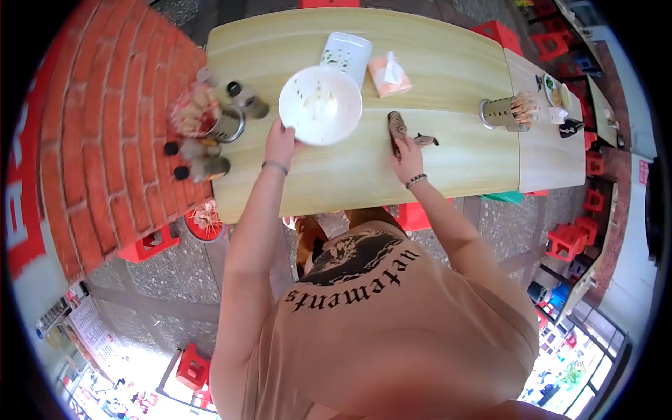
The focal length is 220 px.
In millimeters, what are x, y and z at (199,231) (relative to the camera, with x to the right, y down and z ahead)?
(-788, 101, 1064)

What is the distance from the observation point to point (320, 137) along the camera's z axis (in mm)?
449

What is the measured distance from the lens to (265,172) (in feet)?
1.24

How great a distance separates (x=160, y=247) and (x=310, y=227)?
1.10 m

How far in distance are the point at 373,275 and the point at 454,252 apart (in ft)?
0.68

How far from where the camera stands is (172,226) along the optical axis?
1.29 meters

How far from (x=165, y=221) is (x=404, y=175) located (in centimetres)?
57.5

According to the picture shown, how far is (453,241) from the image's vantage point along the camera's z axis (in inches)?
15.18

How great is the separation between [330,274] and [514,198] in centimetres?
144.0

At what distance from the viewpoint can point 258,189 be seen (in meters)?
0.37

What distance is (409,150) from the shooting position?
524 millimetres

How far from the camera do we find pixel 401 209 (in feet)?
3.24

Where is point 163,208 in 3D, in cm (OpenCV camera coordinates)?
(-36.8, -1.1, 35.2)

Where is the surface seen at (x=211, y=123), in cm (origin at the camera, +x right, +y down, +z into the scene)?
(-29.3, -21.3, 41.5)

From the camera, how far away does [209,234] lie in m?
1.11

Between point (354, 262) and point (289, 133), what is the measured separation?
0.28m

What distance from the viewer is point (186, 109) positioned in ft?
1.07

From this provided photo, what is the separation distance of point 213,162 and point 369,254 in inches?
18.46
